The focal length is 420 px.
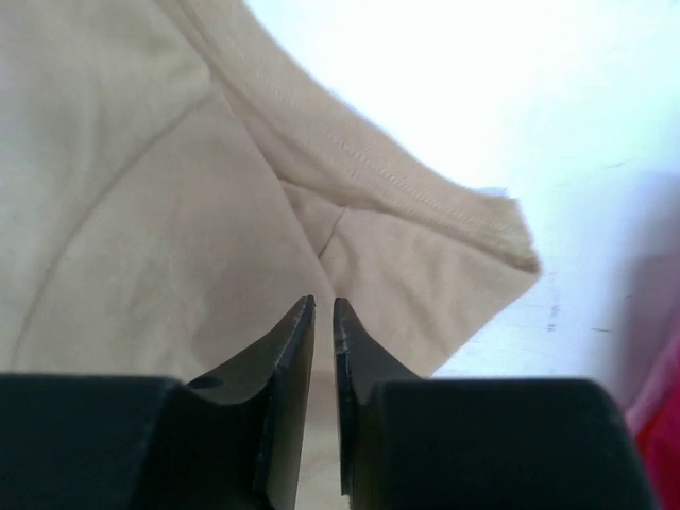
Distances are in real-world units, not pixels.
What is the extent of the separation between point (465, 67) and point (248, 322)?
0.157m

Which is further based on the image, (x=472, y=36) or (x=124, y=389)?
(x=472, y=36)

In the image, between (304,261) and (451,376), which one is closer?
(304,261)

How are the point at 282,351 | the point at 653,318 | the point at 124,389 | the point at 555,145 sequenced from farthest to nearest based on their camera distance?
the point at 653,318
the point at 555,145
the point at 282,351
the point at 124,389

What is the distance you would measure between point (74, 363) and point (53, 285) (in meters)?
0.036

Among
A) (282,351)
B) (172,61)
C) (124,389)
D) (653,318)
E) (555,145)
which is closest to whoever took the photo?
(124,389)

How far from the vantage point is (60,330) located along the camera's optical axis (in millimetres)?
181

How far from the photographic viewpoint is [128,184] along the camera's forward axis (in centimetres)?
18.0

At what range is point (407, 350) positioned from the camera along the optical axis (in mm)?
207

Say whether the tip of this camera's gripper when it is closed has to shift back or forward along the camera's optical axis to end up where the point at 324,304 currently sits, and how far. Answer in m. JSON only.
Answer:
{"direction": "forward", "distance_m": 0.041}

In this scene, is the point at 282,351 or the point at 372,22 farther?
the point at 372,22

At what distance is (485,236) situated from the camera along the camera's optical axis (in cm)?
20.9

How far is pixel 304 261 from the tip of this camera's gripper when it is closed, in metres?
0.043

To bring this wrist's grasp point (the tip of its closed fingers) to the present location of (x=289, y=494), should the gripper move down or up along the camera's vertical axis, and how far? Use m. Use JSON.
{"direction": "down", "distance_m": 0.037}

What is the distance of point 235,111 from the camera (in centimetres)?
18.4

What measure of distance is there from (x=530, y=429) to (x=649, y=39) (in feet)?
0.845

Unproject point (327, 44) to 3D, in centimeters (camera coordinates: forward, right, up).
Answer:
(18.4, -0.6, 9.7)

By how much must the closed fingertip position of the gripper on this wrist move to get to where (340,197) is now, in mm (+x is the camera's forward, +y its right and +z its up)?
(47, 6, 47)

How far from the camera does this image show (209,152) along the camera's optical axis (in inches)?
7.22

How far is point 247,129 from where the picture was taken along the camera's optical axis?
0.186 m

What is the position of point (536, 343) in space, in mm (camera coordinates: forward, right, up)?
(226, 107, -45)

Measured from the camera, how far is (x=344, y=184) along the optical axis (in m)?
0.194

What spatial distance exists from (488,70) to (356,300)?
0.127m

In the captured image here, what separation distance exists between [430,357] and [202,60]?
17.5 cm

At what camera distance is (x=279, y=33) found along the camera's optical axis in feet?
0.591

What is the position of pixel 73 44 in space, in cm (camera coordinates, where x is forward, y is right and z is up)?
(16.9, -10.9, 8.9)

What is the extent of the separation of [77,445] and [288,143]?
0.171 meters
